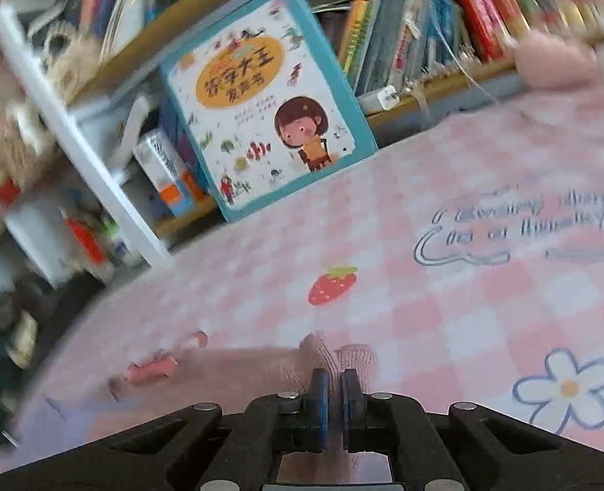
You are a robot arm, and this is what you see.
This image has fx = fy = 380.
### How far off is point (256, 17) from whoever took this picture?
A. 2126 mm B. 4491 mm C. 1006 mm D. 476 mm
D

### From this vantage point, how far off is point (54, 242)?
A. 879 mm B. 258 mm C. 476 mm
A

### What distance separates point (309, 77) from the camera?
A. 482 mm B. 891 mm
A

### Compute the depth of point (162, 2) in camera coordinates.
A. 505 mm B. 920 mm
A

### Which one is more in the foreground, point (172, 16) or point (241, 339)?
A. point (172, 16) B. point (241, 339)
B

### Quick check: how far is point (54, 242) from point (284, 60)?
A. 787 mm B. 410 mm C. 1511 mm D. 214 mm
A

### Can you estimate how far point (162, 2) is from point (309, 77)?
A. 300 mm B. 182 mm C. 110 mm D. 67 mm
A

### Can you estimate how far point (172, 16) is from point (256, 17)?
A. 231 mm B. 33 mm C. 121 mm D. 64 mm
C

